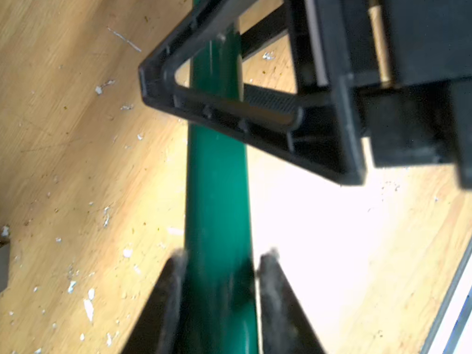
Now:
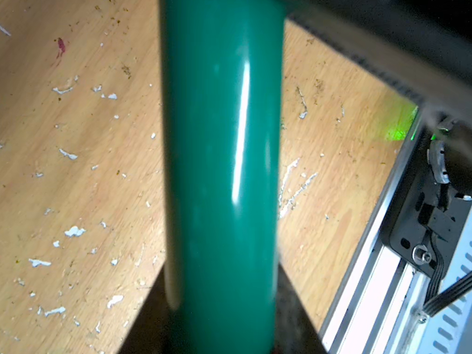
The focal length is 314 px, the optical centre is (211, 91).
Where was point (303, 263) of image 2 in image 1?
[412, 244]
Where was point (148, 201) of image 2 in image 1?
[258, 182]
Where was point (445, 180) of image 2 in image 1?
out of view
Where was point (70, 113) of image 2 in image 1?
hidden
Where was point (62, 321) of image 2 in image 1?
hidden
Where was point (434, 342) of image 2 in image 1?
out of view
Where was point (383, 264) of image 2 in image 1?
out of view
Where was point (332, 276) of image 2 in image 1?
[448, 259]
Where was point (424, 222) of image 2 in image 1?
out of view
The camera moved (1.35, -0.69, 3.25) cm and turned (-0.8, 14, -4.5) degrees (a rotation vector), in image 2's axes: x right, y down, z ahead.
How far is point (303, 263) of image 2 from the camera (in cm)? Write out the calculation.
Match in image 1: (412, 244)
Lens distortion: small, but non-square pixels can throw off triangulation
Depth by eye ≈ 24.5 cm
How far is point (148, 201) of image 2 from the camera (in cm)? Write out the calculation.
Match in image 1: (258, 182)
Lens distortion: small, but non-square pixels can throw off triangulation
Depth by eye ≈ 21.1 cm
